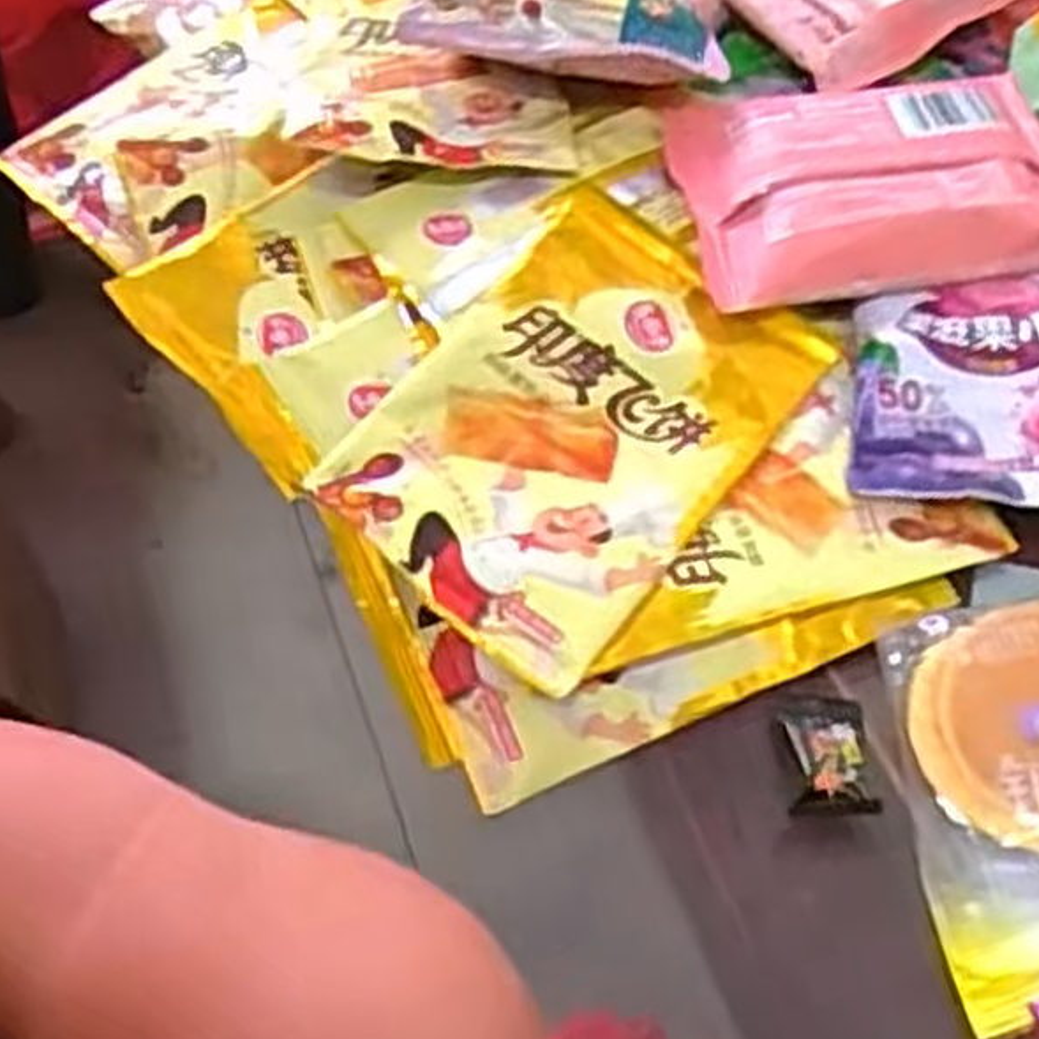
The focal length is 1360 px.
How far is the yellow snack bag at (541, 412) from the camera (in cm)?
42.4
